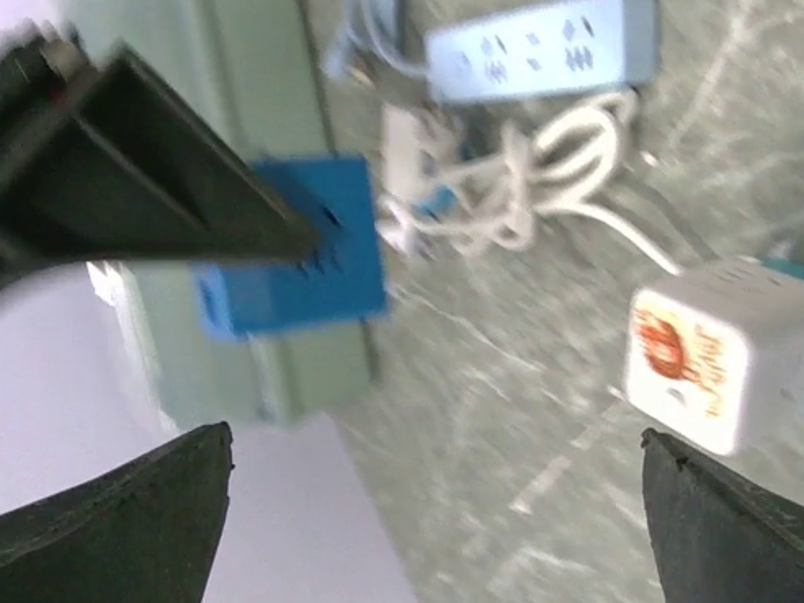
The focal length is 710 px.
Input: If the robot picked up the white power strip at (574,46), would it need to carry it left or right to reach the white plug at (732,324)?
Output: Right.
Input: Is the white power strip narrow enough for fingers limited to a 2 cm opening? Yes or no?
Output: No.
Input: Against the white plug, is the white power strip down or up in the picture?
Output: Up.
